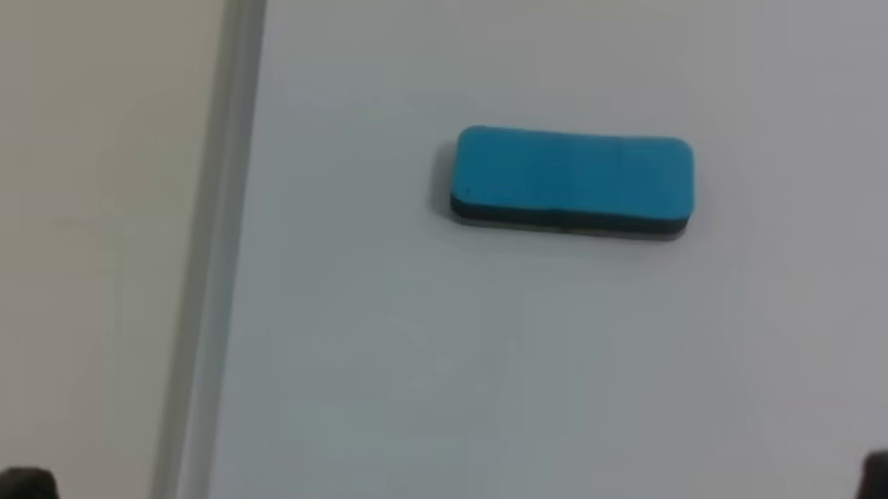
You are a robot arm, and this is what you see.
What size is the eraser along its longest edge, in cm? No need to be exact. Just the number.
10
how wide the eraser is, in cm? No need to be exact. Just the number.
4
